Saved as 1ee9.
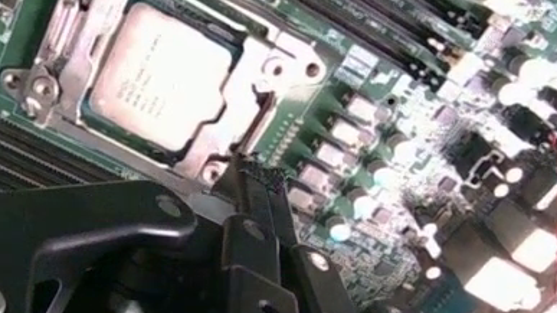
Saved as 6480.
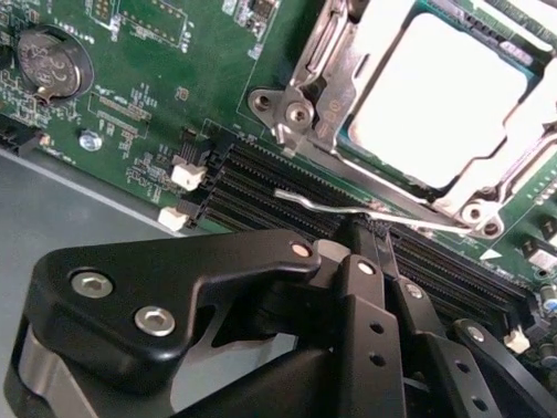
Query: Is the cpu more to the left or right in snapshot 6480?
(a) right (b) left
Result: a
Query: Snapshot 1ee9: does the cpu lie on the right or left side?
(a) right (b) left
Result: b
